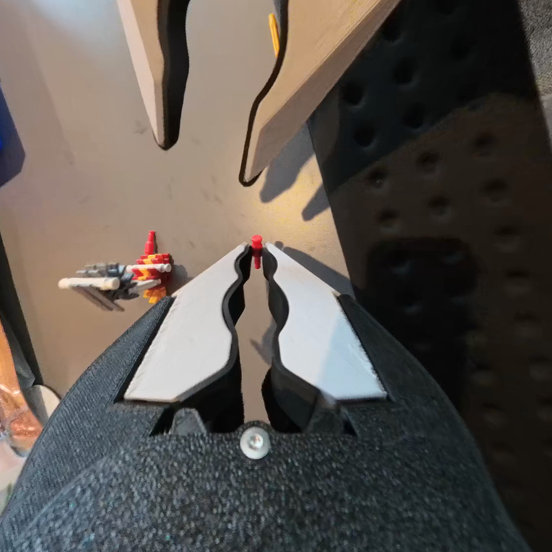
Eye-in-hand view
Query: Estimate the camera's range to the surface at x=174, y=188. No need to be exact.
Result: 19cm
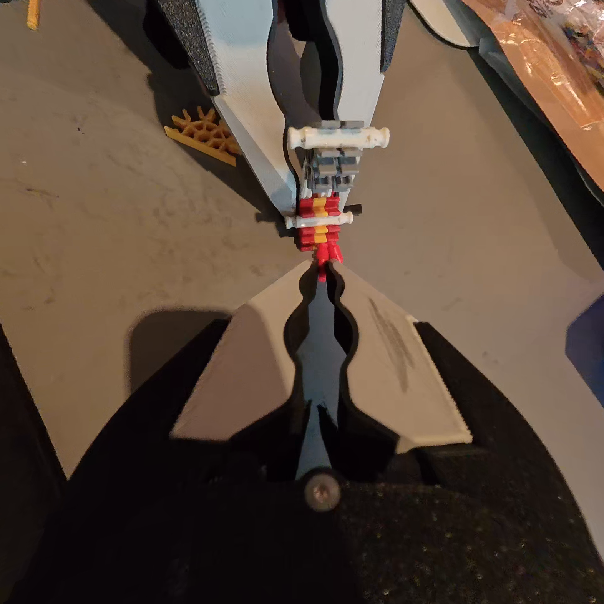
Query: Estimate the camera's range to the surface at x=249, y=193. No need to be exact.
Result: 17cm
